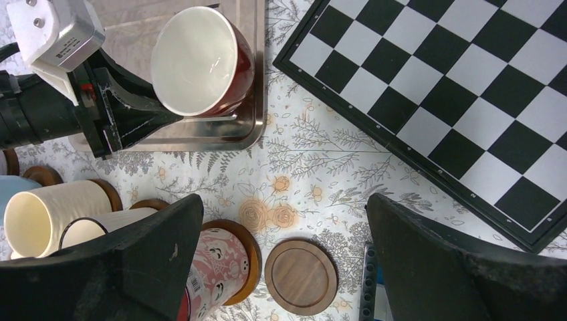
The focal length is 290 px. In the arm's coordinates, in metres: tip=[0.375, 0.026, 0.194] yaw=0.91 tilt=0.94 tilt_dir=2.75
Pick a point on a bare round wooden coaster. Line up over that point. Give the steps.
Bare round wooden coaster: pixel (300, 276)
Where the gripper would land: (343, 183)
Offset right in the picture ≈ -0.051 m
Offset up in the picture ≈ -0.109 m
Picture right, in the arm's axes = (cos(yaw), sin(yaw)) = (cos(0.91), sin(0.91)) = (0.614, 0.790)
Picture up, in the arm's axes = (-sin(yaw), cos(yaw)) = (-0.790, 0.614)
Move = offset right * picture right + offset up * picture up = -0.051 * (0.614, 0.790) + (-0.109) * (-0.790, 0.614) = (0.055, -0.107) m
Goal = tip + move = (0.375, 0.026) + (0.055, -0.107) = (0.430, -0.081) m
Distance to move = sqrt(0.055^2 + (-0.107)^2) = 0.120 m
Lined up before moving (within 0.02 m)? 0.120 >= 0.02, so no
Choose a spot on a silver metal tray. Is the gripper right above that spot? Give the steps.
Silver metal tray: pixel (249, 130)
Where the gripper would land: (343, 183)
Offset right in the picture ≈ -0.116 m
Offset up in the picture ≈ 0.064 m
Picture right, in the arm's axes = (cos(yaw), sin(yaw)) = (cos(0.91), sin(0.91)) = (0.614, 0.790)
Picture up, in the arm's axes = (-sin(yaw), cos(yaw)) = (-0.790, 0.614)
Move = offset right * picture right + offset up * picture up = -0.116 * (0.614, 0.790) + 0.064 * (-0.790, 0.614) = (-0.122, -0.052) m
Goal = tip + move = (0.375, 0.026) + (-0.122, -0.052) = (0.253, -0.026) m
Distance to move = sqrt((-0.122)^2 + (-0.052)^2) = 0.133 m
Lined up (within 0.02 m)? 0.133 >= 0.02, so no
